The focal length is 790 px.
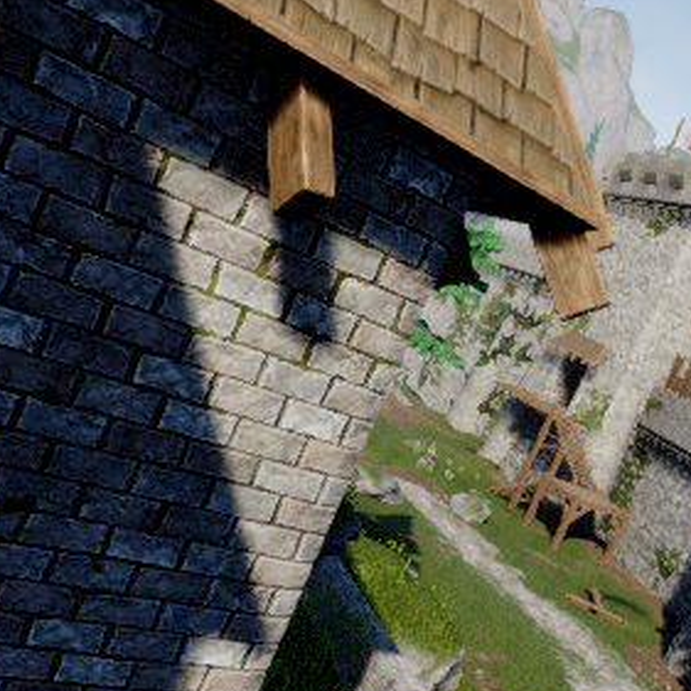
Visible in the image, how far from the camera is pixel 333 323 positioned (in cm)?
448

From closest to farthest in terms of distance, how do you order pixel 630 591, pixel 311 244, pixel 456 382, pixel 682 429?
pixel 311 244, pixel 630 591, pixel 682 429, pixel 456 382

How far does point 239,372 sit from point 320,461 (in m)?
0.71

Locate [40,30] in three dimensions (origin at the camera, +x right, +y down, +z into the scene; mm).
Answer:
(-1221, -1303, 3798)

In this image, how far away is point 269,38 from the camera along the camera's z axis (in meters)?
3.50

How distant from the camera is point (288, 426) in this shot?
455 cm

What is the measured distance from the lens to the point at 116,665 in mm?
4588

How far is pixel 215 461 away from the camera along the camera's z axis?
4.47 metres

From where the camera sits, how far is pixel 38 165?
3.92m

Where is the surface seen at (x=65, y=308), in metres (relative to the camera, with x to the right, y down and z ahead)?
(-1.25, -0.15, 4.08)

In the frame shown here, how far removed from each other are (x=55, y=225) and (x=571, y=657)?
2765 centimetres

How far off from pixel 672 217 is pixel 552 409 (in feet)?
45.2

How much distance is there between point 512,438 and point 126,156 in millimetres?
50637

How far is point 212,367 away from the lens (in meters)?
4.35

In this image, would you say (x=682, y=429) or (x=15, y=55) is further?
(x=682, y=429)

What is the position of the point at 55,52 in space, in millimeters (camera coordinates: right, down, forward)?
(-1177, -1227, 3830)

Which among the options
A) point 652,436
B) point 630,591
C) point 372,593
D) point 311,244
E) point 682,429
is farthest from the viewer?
point 652,436

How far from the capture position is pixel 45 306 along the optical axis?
4.06m

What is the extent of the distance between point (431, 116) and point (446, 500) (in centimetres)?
3983

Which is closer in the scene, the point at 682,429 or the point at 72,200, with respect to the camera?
the point at 72,200

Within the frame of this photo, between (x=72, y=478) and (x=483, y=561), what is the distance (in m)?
32.1

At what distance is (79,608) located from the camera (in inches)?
175

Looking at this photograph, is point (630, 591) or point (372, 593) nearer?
point (372, 593)
